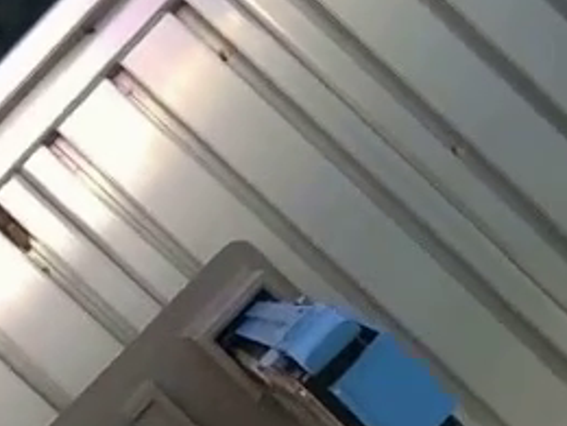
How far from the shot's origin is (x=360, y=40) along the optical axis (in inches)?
15.62

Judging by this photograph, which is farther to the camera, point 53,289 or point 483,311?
point 483,311

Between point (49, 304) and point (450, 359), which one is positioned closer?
point (49, 304)

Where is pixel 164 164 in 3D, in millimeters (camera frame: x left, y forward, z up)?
(52, 374, 21)

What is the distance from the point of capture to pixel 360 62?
0.397m

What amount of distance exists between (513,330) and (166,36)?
0.654ft

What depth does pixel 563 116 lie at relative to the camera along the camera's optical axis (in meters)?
0.410

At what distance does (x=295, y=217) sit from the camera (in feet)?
1.256

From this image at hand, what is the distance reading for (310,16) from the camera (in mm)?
394

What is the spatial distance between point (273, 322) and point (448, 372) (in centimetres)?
13.9

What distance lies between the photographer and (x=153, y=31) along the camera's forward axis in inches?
14.89

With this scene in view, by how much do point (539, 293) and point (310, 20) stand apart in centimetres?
15.7

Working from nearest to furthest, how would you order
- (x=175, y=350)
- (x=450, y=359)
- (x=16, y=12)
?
(x=175, y=350)
(x=450, y=359)
(x=16, y=12)

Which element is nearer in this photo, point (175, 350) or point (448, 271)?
point (175, 350)

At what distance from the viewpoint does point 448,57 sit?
402mm

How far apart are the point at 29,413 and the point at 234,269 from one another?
0.107 meters

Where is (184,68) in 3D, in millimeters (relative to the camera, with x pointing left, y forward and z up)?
(44, 380, 63)

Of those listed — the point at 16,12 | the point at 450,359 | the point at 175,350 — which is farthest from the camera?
the point at 16,12

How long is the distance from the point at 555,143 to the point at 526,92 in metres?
0.026

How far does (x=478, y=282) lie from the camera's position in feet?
1.301

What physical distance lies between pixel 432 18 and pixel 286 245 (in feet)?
0.395

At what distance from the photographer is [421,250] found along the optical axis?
0.392m

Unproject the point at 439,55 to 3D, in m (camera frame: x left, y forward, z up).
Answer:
(-0.067, 0.402, 0.069)
